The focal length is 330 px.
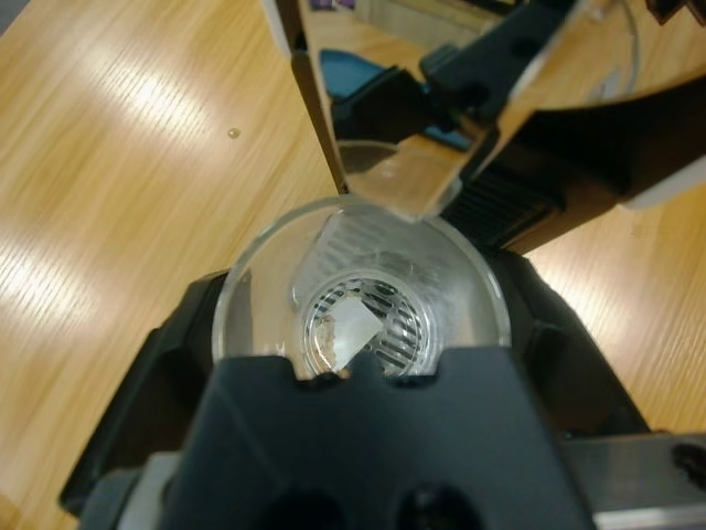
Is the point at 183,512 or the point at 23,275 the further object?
the point at 23,275

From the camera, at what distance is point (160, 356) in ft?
0.243

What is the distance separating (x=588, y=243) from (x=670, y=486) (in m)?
0.177

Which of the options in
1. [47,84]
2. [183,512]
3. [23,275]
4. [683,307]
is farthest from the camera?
[47,84]

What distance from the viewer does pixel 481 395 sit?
5.0 centimetres

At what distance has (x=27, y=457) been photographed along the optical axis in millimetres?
184

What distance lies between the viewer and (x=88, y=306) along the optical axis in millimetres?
197

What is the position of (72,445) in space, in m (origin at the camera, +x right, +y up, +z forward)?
(-0.166, -0.091, 0.184)

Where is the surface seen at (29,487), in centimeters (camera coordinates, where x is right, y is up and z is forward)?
(-19.3, -11.7, 18.1)

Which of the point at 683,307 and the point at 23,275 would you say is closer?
the point at 683,307

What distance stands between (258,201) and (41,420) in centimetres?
18.1

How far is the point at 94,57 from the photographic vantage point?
227 mm

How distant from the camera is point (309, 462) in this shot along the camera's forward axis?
0.143 feet

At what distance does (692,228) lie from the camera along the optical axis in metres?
0.186

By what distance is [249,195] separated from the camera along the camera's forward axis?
203 millimetres

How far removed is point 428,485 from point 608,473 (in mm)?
27
